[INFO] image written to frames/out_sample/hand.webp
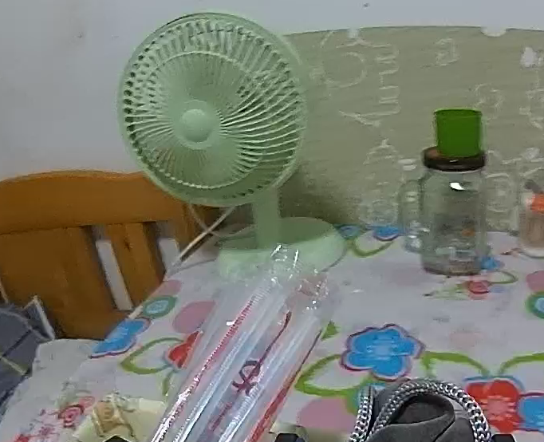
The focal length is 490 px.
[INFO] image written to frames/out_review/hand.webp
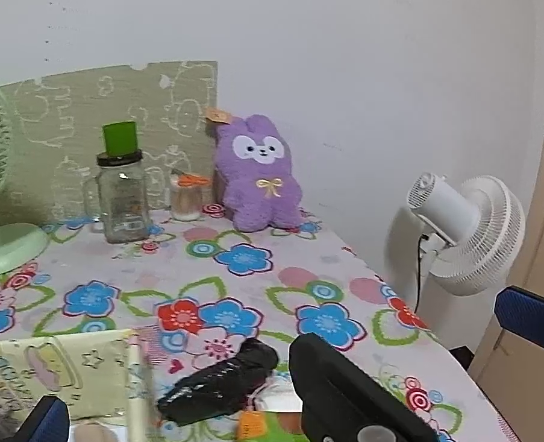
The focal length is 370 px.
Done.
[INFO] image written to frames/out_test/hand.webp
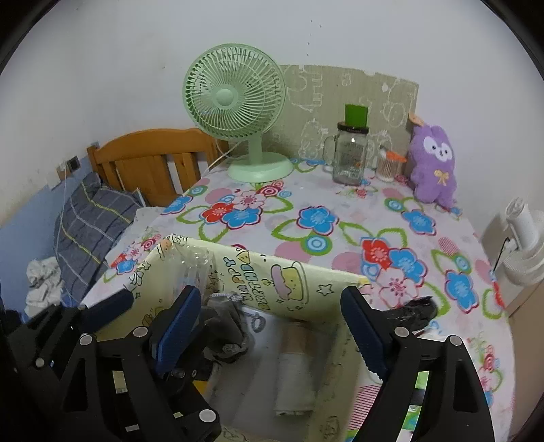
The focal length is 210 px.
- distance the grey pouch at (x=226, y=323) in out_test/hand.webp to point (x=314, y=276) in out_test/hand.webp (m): 0.085
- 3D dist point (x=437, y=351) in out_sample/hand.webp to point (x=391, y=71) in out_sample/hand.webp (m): 0.385
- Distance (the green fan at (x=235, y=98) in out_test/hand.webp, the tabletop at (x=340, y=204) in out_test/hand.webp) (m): 0.293
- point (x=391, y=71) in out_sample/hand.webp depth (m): 0.630
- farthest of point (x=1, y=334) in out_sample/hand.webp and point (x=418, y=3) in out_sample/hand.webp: point (x=1, y=334) in out_sample/hand.webp
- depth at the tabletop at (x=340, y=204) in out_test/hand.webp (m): 0.405
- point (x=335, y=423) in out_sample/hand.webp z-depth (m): 0.364
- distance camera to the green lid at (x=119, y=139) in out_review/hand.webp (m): 0.515
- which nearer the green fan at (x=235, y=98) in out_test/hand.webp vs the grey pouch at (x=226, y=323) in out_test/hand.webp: grey pouch
